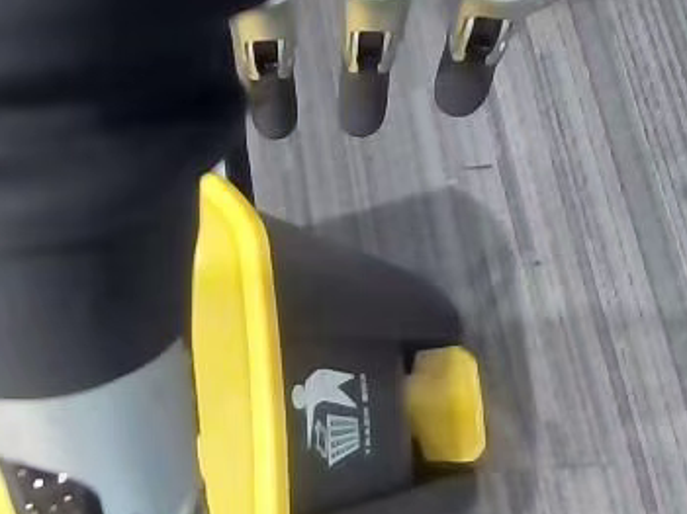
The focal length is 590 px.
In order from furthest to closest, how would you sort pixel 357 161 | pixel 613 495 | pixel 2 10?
pixel 357 161
pixel 613 495
pixel 2 10

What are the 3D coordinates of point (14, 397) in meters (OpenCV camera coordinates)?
(-0.035, 0.015, 0.059)

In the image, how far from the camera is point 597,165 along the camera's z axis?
0.632 m

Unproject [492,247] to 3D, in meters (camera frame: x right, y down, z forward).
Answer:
(0.161, -0.011, 0.675)

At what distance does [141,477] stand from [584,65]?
27.06 inches

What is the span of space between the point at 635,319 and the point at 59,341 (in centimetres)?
61.1

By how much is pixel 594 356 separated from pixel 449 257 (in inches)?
7.23

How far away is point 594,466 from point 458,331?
0.183m

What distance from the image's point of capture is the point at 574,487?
586mm

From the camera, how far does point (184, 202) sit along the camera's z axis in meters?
0.061

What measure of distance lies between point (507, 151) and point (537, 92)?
0.223 feet

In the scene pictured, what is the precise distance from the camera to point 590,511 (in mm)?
575

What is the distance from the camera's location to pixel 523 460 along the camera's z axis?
614mm

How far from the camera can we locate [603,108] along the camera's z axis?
0.640 metres

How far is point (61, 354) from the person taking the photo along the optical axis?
5.8 centimetres

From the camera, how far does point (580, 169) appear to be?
0.640 metres

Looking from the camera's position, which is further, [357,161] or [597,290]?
[357,161]

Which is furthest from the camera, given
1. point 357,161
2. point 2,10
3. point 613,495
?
point 357,161

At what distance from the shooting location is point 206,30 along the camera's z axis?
52 millimetres

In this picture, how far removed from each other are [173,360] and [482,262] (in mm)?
635

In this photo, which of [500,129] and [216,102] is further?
[500,129]

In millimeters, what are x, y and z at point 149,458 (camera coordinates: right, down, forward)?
(-23, 24, 68)

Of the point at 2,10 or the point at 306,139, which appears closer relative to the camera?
the point at 2,10
